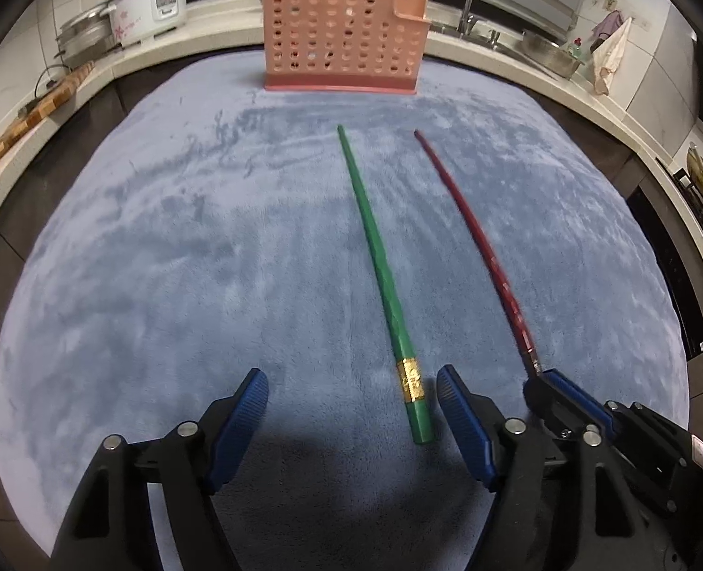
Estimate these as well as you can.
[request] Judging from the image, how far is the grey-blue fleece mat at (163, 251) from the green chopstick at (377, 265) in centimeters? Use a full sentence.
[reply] Going straight from the grey-blue fleece mat at (163, 251) to the green chopstick at (377, 265) covers 12.7 cm.
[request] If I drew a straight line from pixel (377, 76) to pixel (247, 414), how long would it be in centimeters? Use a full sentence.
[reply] Measured in 3D, the distance from pixel (377, 76) to pixel (247, 414) is 34.8 cm.
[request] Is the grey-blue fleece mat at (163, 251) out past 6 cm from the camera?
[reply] Yes.
